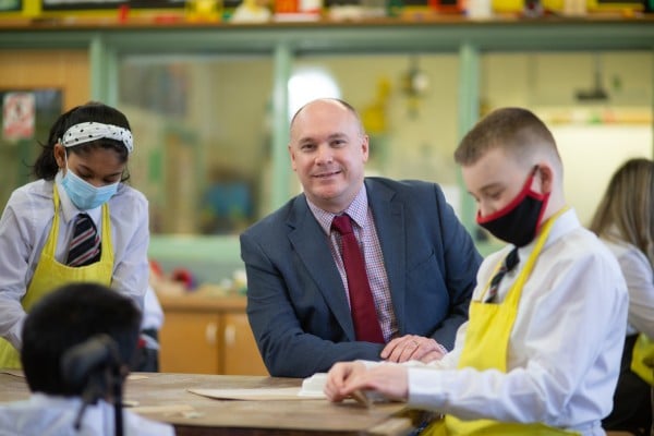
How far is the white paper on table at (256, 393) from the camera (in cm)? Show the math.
Endpoints: (200, 395), (317, 394)
Actual size ≈ 25.8 cm
Size in pixels = √((317 − 200)² + (395 − 394)²) = 117 px
Focal length ≈ 1060 px
Distance = focal length × actual size / size in pixels = 1060 × 25.8 / 117 = 233.7 cm
